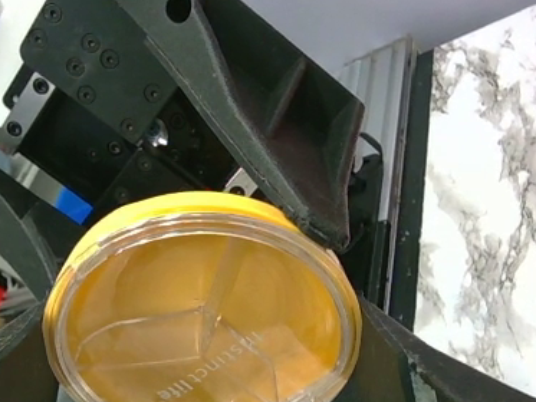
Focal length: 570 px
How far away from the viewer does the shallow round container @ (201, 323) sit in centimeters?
About 14.1 cm.
